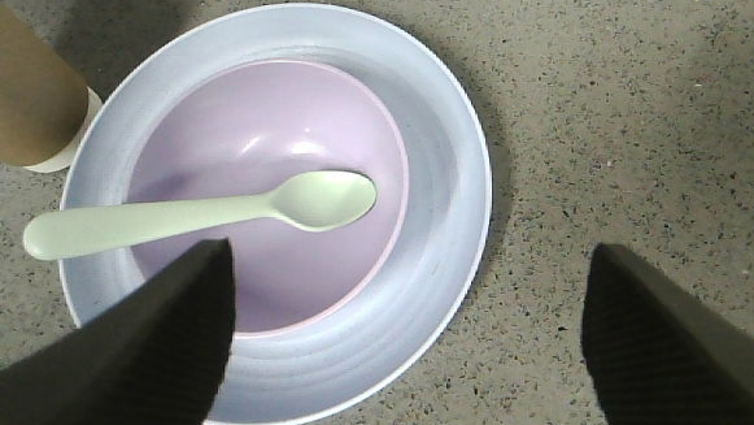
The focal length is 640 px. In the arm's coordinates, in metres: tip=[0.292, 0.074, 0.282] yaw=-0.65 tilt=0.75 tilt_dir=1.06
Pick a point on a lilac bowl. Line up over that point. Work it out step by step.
Lilac bowl: at (264, 122)
Going straight down, the gripper lands at: (459, 342)
Gap right in the picture ~ -0.104 m
Gap up in the picture ~ 0.112 m
Picture right, in the arm's axes = (cos(yaw), sin(yaw)) = (cos(-0.65), sin(-0.65)) = (0.796, -0.605)
Picture up, in the arm's axes = (-sin(yaw), cos(yaw)) = (0.605, 0.796)
Move = gap right * picture right + gap up * picture up = -0.104 * (0.796, -0.605) + 0.112 * (0.605, 0.796) = (-0.015, 0.152) m
New position = tip + move = (0.292, 0.074) + (-0.015, 0.152) = (0.277, 0.226) m
Distance to move = sqrt((-0.015)**2 + 0.152**2) = 0.153 m
Lined up already (within 0.02 m)? 0.153 >= 0.02, so no
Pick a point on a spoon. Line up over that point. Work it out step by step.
Spoon: at (321, 200)
Going straight down, the gripper lands at: (459, 342)
Gap right in the picture ~ -0.070 m
Gap up in the picture ~ 0.069 m
Picture right, in the arm's axes = (cos(yaw), sin(yaw)) = (cos(-0.65), sin(-0.65)) = (0.796, -0.605)
Picture up, in the arm's axes = (-sin(yaw), cos(yaw)) = (0.605, 0.796)
Move = gap right * picture right + gap up * picture up = -0.070 * (0.796, -0.605) + 0.069 * (0.605, 0.796) = (-0.014, 0.097) m
New position = tip + move = (0.292, 0.074) + (-0.014, 0.097) = (0.278, 0.171) m
Distance to move = sqrt((-0.014)**2 + 0.097**2) = 0.098 m
Lined up already (within 0.02 m)? 0.098 >= 0.02, so no
